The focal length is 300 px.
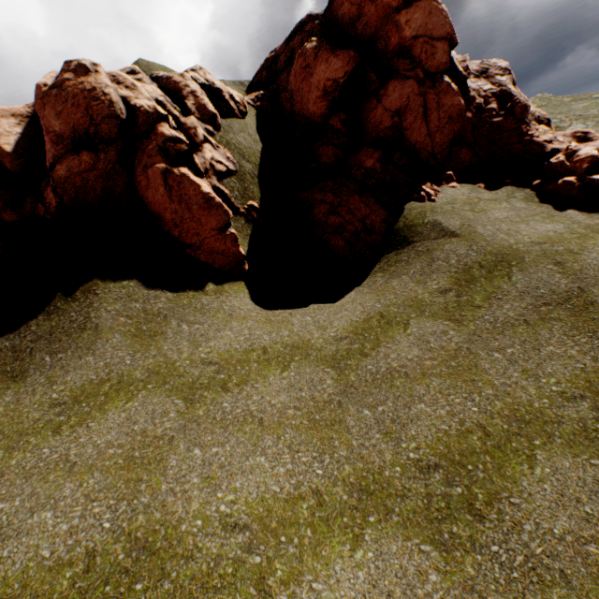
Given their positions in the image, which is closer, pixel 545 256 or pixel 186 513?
pixel 186 513

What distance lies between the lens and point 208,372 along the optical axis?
6410mm

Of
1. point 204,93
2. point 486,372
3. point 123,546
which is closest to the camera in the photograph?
point 123,546

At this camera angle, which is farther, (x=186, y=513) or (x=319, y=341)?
(x=319, y=341)

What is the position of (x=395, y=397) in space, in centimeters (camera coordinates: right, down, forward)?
(187, 190, 582)

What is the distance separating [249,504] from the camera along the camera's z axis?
4.42 m

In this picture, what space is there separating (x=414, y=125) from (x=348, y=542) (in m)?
12.8

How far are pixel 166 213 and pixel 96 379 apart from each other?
4.63 metres

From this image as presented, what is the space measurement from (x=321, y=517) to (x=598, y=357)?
19.6ft

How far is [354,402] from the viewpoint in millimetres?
5883

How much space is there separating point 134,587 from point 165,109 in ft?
36.9

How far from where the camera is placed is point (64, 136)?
7.83 m

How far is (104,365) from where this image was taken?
259 inches

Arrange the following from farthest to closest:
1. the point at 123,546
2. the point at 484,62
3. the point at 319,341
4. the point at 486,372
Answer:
the point at 484,62
the point at 319,341
the point at 486,372
the point at 123,546

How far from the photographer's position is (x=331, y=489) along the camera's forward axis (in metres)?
4.72

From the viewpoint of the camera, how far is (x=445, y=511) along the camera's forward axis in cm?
442

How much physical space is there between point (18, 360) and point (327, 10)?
635 inches

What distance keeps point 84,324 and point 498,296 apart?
32.8ft

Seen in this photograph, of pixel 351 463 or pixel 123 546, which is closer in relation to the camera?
pixel 123 546

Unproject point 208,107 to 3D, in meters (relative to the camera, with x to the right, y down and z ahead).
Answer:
(-3.23, -6.80, 10.59)

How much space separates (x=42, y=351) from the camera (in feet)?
22.8

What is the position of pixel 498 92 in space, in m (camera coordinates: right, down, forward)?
(8.18, -8.53, 12.32)

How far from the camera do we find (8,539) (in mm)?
4098
